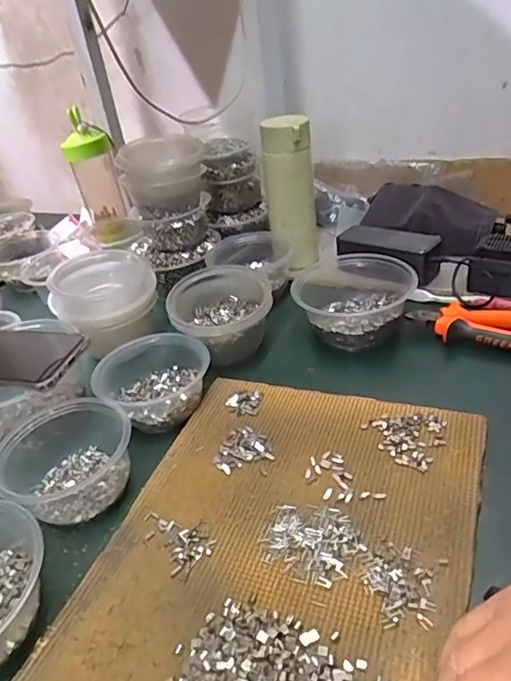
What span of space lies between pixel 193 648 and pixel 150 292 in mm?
394

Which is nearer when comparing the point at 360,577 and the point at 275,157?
the point at 360,577

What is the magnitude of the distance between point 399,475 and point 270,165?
0.433m

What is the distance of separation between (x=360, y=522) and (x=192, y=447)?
0.172m

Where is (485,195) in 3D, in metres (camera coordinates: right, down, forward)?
(0.348, -0.218, 0.781)

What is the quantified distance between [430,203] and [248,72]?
12.61 inches

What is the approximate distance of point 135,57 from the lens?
2.921 feet

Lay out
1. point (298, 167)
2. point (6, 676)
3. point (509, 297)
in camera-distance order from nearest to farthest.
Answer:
point (6, 676) → point (509, 297) → point (298, 167)

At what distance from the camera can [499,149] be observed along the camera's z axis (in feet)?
2.635

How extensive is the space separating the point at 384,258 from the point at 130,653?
466 millimetres

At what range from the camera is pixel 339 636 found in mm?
322

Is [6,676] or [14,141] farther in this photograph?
[14,141]

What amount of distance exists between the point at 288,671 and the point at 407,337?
1.246 feet

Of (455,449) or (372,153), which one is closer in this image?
(455,449)

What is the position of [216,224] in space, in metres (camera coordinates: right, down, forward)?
(-0.057, -0.170, 0.768)

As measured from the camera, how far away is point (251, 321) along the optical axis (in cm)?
56.1

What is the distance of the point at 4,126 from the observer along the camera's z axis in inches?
44.13

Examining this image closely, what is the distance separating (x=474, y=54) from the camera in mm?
577

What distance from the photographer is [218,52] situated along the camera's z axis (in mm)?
792

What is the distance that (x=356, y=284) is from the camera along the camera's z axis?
688 millimetres

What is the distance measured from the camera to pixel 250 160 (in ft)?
2.488

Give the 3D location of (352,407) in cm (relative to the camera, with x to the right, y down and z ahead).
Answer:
(9.2, 6.3, 48.9)

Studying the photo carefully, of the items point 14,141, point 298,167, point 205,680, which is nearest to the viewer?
point 205,680
